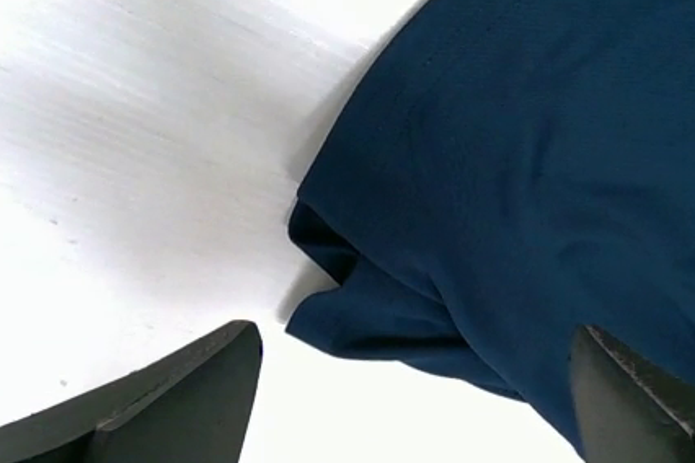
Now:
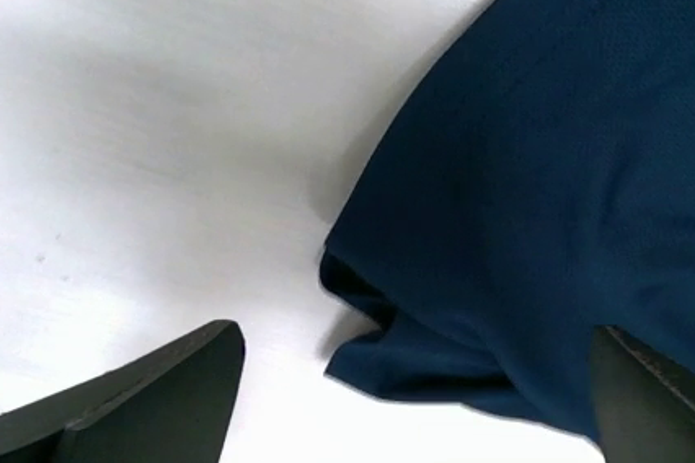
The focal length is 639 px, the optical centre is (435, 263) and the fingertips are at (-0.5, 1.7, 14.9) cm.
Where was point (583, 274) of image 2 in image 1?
[516, 232]
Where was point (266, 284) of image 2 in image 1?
[243, 241]
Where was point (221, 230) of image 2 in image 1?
[205, 187]
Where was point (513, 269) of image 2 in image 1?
[457, 226]
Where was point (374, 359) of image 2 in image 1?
[330, 316]
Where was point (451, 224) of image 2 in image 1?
[404, 180]
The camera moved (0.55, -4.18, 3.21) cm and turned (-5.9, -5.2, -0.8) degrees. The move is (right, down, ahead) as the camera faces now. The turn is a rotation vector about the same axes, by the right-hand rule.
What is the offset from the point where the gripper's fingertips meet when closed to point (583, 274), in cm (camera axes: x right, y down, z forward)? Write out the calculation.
In image 1: (516, 232)
Lens distortion: small
Corrected for the turn = (516, 232) rotated by (5.9, 5.2, 0.8) degrees = (578, 166)
Shift in y = 166 - 274 = -108 px
Pixels from centre = 166 - 263 = -97 px
Depth = (focal length * move down - pixels from centre * move ahead) / shift = (639 * (-4.18) - (-97) * 3.21) / (-108) = (-2671.02 - (-311.37)) / (-108) = -2359.65 / (-108) = 21.8 cm
Right of the camera = (x - centre x) * depth / focal length = (583 - 435) * 21.8 / 639 = 5.0 cm
Down from the camera = (y - centre y) * depth / focal length = (274 - 263) * 21.8 / 639 = 0.4 cm
Offset = (right, down, depth) - fingertips = (5.0, 0.4, 21.8) - (-0.5, 1.7, 14.9) = (5.5, -1.3, 6.9) cm
Between the fingers? no
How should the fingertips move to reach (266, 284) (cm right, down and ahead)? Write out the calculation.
In image 1: (243, 241)
Lens distortion: small
Corrected for the turn = (243, 241) rotated by (5.9, 5.2, 0.8) degrees = (304, 174)
Shift in y = 174 - 284 = -110 px
Pixels from centre = 174 - 263 = -89 px
Depth = (focal length * move down - pixels from centre * move ahead) / shift = (639 * (-4.18) - (-89) * 3.21) / (-110) = (-2671.02 - (-285.69)) / (-110) = -2385.33 / (-110) = 21.7 cm
Right of the camera = (x - centre x) * depth / focal length = (266 - 435) * 21.7 / 639 = -5.7 cm
Down from the camera = (y - centre y) * depth / focal length = (284 - 263) * 21.7 / 639 = 0.7 cm
Offset = (right, down, depth) - fingertips = (-5.7, 0.7, 21.7) - (-0.5, 1.7, 14.9) = (-5.2, -1.0, 6.8) cm
Between the fingers? no
